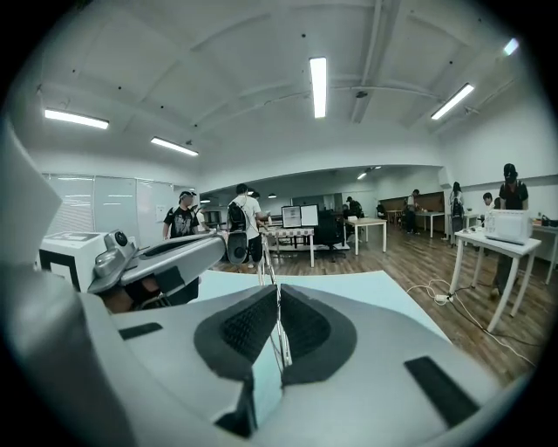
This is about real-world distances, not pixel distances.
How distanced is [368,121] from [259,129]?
2.87 metres

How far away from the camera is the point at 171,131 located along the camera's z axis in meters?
2.40

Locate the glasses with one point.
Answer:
[281, 340]

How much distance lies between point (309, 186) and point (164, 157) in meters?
4.93

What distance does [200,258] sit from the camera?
4.24 inches

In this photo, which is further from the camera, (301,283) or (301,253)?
(301,253)

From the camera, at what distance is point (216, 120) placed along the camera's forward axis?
2.55 m

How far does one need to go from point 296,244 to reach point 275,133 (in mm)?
2968

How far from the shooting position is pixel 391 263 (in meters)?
1.83

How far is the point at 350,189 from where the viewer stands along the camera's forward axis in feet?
15.06

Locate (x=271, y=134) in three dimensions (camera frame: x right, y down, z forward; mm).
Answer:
(-178, -2328, 3134)

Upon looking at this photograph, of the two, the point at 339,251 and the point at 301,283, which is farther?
the point at 339,251

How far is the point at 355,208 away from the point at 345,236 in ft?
2.74

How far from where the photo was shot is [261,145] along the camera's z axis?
10.712 ft

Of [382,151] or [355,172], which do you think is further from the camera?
[355,172]

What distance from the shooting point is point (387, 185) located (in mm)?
4033

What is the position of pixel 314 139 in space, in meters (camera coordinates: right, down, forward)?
(0.888, -2.045, 2.875)

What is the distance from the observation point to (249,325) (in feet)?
0.22
